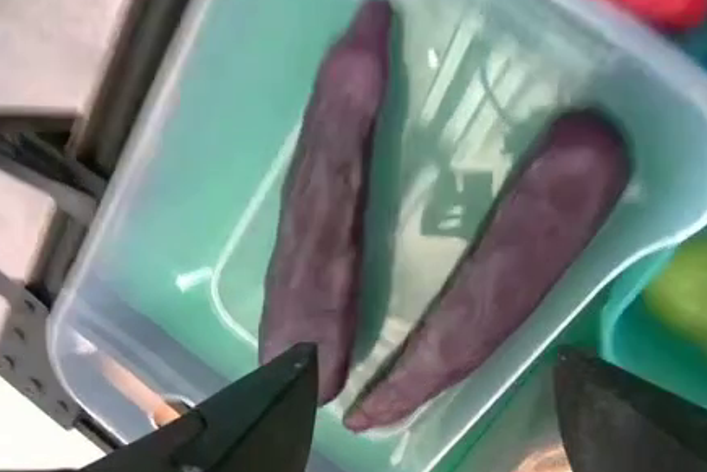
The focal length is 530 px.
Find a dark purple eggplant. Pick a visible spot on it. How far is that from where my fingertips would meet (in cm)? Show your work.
Where the fingertips would meet: at (442, 365), depth ≈ 11.0 cm
Dark purple eggplant: at (563, 192), depth ≈ 15.7 cm
Forward = object depth - fingertip depth = 15.7 - 11.0 = 4.7 cm
Right of the fingertips ≈ 4.1 cm
Down from the fingertips ≈ -4.3 cm
Distance = √(forward² + right² + down²) = √(4.7² + 4.1² + (-4.3)²) = 7.6 cm
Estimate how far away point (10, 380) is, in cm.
32.0
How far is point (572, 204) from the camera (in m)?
0.16
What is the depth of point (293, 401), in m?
0.08
